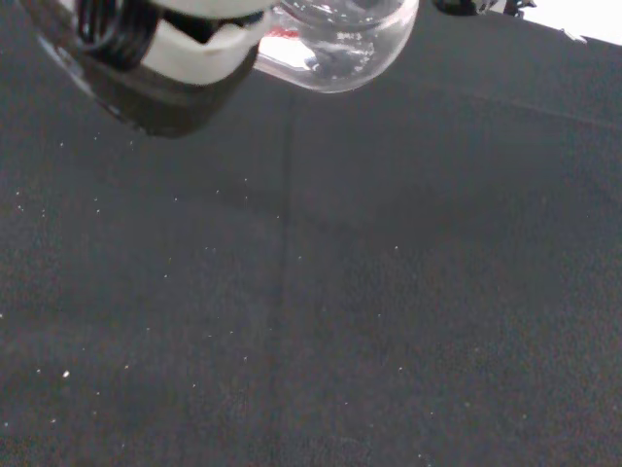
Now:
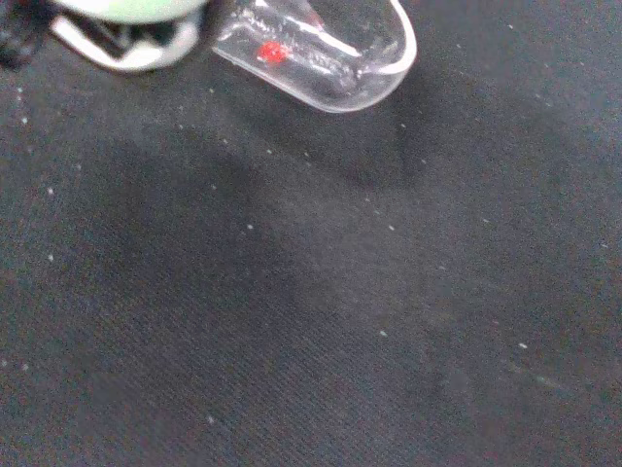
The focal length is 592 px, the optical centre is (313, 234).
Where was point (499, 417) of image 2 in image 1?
out of view
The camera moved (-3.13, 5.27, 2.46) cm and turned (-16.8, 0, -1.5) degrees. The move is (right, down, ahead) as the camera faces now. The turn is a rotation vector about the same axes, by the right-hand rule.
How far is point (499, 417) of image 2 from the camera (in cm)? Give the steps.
In image 1: out of view, so can't triangulate
Depth by eye: about 11.6 cm
